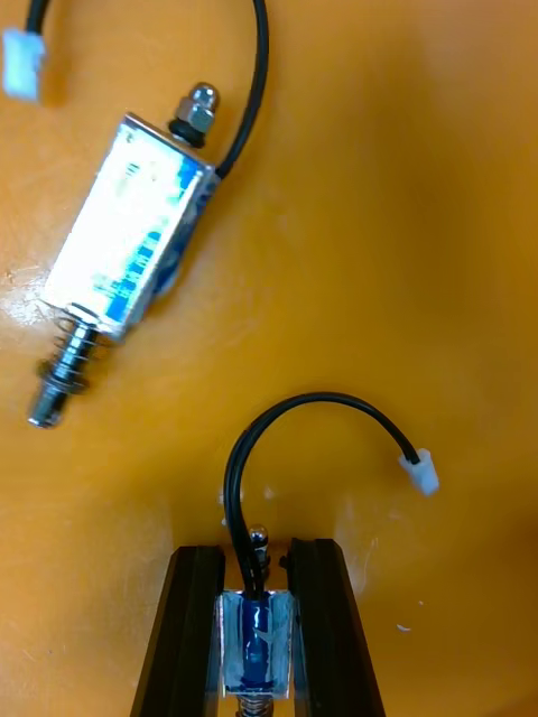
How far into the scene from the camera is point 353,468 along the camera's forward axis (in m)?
0.095

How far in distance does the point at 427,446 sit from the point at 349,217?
0.051 metres

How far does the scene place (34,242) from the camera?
0.078m

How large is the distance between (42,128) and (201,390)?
5.4cm

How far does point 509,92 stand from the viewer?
76 millimetres

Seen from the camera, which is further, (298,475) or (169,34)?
(298,475)

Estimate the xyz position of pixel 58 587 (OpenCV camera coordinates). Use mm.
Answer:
(-45, 54, 99)

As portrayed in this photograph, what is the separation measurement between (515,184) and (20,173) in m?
0.088

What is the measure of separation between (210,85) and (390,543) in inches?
3.96

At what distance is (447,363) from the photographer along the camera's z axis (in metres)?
0.089

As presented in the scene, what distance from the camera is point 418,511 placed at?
99mm

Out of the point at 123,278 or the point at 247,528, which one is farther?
the point at 247,528

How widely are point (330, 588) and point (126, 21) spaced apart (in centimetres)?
10.5

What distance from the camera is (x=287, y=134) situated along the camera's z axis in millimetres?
76

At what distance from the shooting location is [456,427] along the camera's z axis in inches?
3.69

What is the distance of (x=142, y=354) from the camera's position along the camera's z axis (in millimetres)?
85

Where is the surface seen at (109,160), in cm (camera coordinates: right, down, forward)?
(-2.4, -3.0, 7.0)

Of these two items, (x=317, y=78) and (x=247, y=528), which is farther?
(x=247, y=528)

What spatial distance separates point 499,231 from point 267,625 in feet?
0.297

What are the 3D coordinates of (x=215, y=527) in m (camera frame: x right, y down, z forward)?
(-0.009, 0.040, 0.097)

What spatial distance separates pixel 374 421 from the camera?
9.2 centimetres
